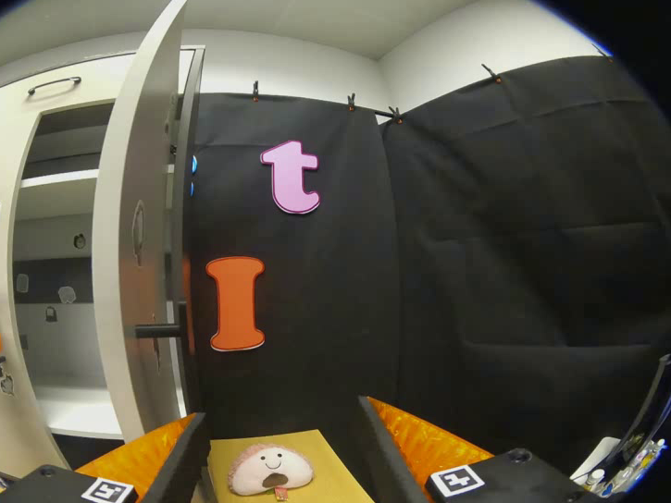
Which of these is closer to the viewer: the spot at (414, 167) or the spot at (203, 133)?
The spot at (203, 133) is nearer.

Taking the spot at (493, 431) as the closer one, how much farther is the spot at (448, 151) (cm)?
26.4 cm, approximately.

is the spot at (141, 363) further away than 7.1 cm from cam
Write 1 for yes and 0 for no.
1

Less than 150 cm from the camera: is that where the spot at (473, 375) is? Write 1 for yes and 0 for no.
1

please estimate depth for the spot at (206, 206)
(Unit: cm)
I'd estimate 73.2 cm.

